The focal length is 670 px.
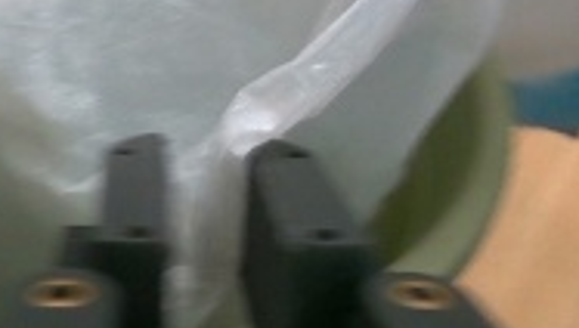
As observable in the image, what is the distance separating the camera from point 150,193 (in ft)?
0.294

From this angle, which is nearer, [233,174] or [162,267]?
[162,267]

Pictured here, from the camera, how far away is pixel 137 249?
0.256 ft

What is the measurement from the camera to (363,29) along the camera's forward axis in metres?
0.125

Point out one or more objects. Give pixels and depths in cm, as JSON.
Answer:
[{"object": "bulging bag", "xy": [97, 13], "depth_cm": 14.0}]

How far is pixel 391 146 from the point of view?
14.3 centimetres

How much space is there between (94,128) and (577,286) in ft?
1.189

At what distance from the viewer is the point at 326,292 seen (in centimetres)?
8.2

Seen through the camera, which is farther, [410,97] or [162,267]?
[410,97]

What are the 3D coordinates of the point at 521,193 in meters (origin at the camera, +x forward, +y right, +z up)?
(0.471, 0.147, -0.020)

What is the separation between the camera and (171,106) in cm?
13.5

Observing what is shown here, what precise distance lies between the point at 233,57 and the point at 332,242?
66 millimetres

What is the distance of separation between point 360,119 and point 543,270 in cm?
32.5

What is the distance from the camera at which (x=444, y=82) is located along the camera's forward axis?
0.147m

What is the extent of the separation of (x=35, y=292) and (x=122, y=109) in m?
0.069

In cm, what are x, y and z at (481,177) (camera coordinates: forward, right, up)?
(15.8, 4.1, -0.3)

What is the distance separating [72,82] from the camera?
0.135 metres
